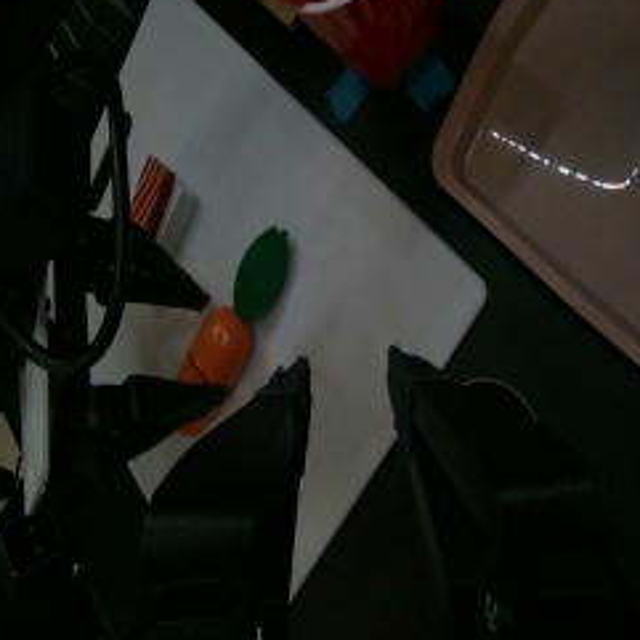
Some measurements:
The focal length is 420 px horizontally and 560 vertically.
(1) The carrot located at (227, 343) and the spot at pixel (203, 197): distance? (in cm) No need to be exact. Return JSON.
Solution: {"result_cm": 12}
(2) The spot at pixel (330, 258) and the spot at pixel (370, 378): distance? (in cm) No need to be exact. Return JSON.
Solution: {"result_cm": 7}
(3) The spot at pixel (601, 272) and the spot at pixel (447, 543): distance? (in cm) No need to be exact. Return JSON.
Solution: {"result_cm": 18}
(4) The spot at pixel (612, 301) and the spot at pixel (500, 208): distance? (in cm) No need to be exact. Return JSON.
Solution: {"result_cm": 7}
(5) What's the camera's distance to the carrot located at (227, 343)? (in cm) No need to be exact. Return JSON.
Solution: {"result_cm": 29}
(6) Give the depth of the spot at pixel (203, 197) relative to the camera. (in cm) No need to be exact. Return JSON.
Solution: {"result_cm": 36}
